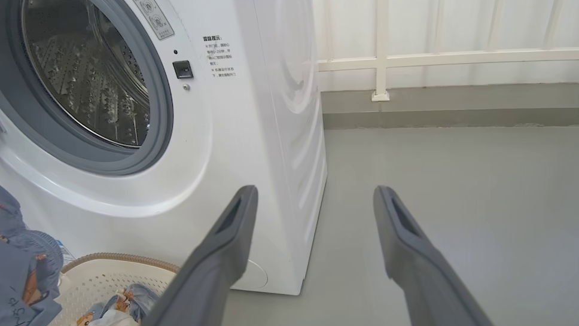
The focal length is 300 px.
Query: What distance is the basket located at (103,276) from the camera at? Answer in a sentence.
Result: The depth is 59.3 cm.
Query: What distance is the point at (206,310) from the camera at? Answer in a sentence.
Result: The depth is 6.5 cm.
Query: What distance is the point at (46,199) from the camera at? Answer in a sentence.
Result: The depth is 55.7 cm.
Query: What distance is the point at (154,72) from the camera at? Answer in a sentence.
Result: The depth is 37.5 cm.
Query: What distance is the point at (58,113) from the camera at? Answer in a sentence.
Result: The depth is 53.2 cm.
Query: What distance is the point at (64,269) from the camera at? Answer in a sentence.
Result: The depth is 55.9 cm.
Query: Which is nearer to us in this shot, the point at (136,233) or the point at (313,128)? Answer in a sentence.
Result: Pretty sure it's the point at (136,233).
Query: How far do you reckon the point at (46,199) is from the basket located at (103,276)? Tell me briefly.
Result: Somewhere around 17.8 cm.
